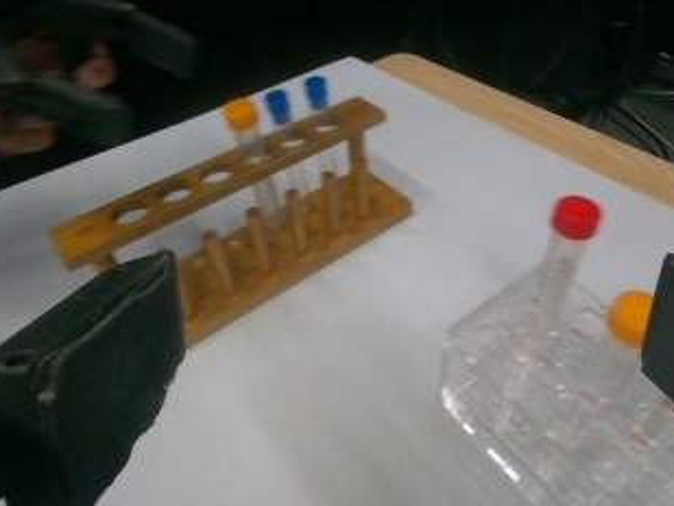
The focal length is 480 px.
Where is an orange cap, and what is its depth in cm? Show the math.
Location: (629, 315)
Edges: (622, 340), (634, 291)
Size in pixels = sqrt((634 - 622)**2 + (340 - 291)**2) = 50 px
Actual size ~ 2.0 cm
Distance = focal length * actual size / size in pixels = 480 * 2.0 / 50 = 19.2 cm
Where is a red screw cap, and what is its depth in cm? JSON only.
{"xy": [576, 214], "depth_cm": 21.1}
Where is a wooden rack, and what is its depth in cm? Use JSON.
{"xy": [249, 262], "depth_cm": 35.3}
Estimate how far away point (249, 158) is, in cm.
32.0
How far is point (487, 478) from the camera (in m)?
0.252
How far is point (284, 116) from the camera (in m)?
0.319
